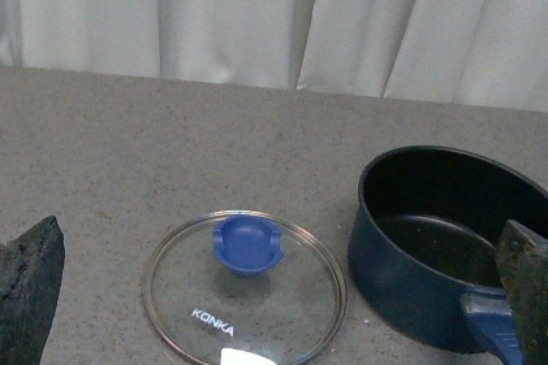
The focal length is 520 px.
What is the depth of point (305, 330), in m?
0.410
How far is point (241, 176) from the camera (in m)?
0.573
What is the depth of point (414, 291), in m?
0.378
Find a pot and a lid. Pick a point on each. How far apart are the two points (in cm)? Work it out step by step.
Pot: at (435, 204), depth ≈ 51.0 cm
Lid: at (245, 290), depth ≈ 43.9 cm
Difference across the image ≈ 20.0 cm
Depth difference = 51.0 - 43.9 = 7.1 cm
Total distance = sqrt(difference across the image^2 + depth difference^2) = sqrt(20.0^2 + 7.1^2) = 21.2 cm
